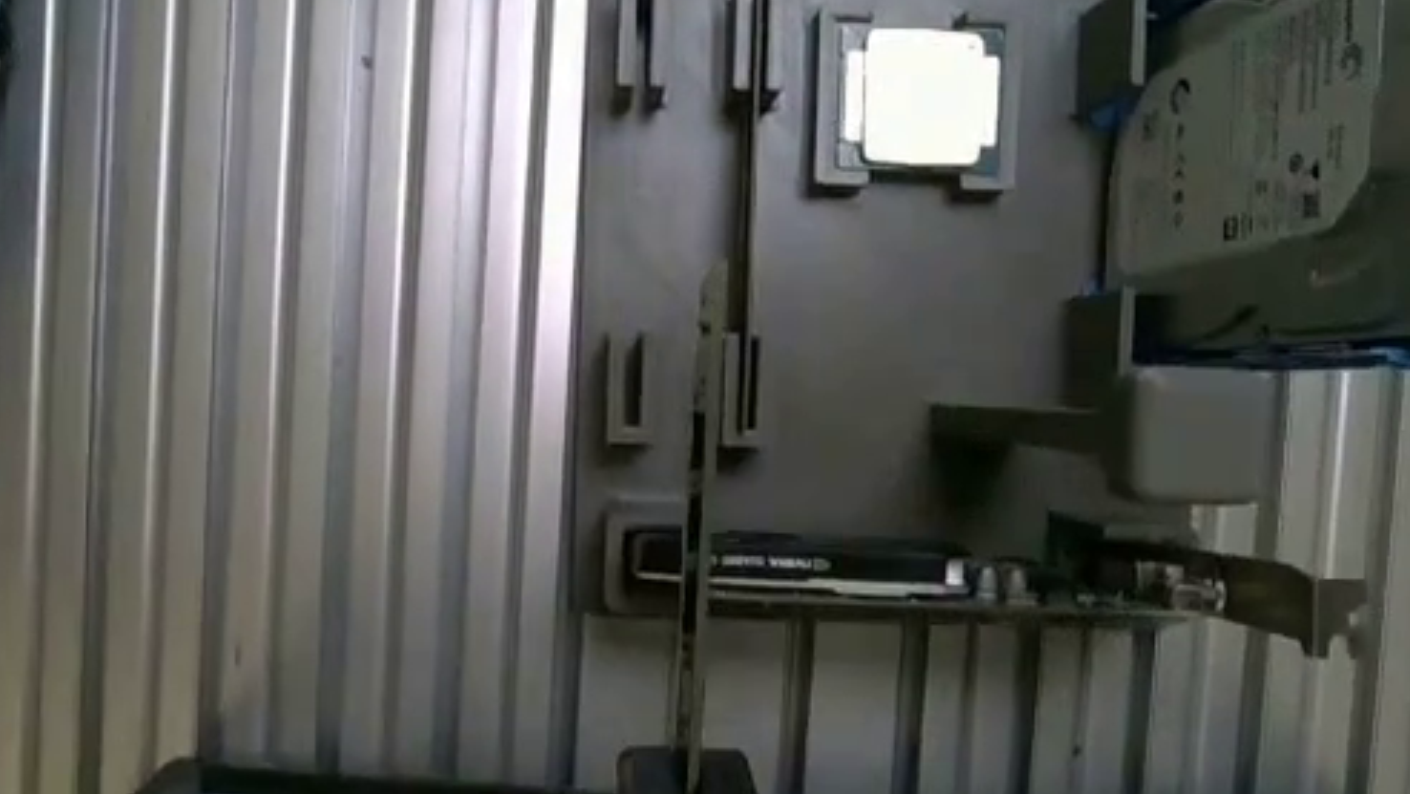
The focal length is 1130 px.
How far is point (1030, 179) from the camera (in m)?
0.369
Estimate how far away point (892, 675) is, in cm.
38.6
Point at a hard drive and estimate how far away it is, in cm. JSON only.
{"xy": [1299, 219], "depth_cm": 27.3}
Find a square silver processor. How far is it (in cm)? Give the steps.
Position in the image: (924, 90)
Edges: (844, 95), (999, 102)
Size in pixels = sqrt((999 - 844)^2 + (102 - 95)^2) = 155 px
True size ≈ 4.9 cm
Depth = focal length * true size / size in pixels = 1130 * 4.9 / 155 = 35.7 cm
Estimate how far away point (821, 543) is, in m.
0.320
